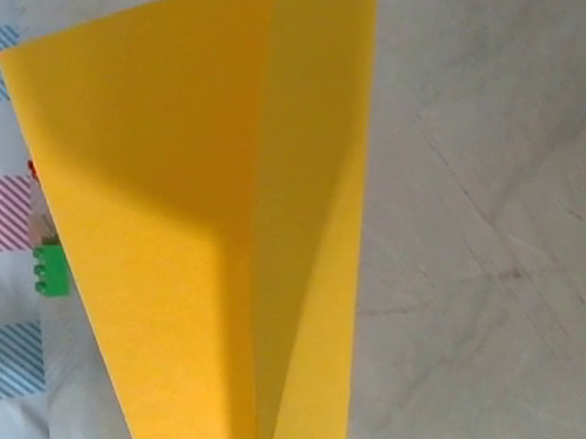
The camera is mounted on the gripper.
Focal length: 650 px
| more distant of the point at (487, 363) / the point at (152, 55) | the point at (487, 363) |
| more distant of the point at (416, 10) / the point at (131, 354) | the point at (416, 10) |
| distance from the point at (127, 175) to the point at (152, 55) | 0.8 in |
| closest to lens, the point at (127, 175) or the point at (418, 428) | the point at (127, 175) |
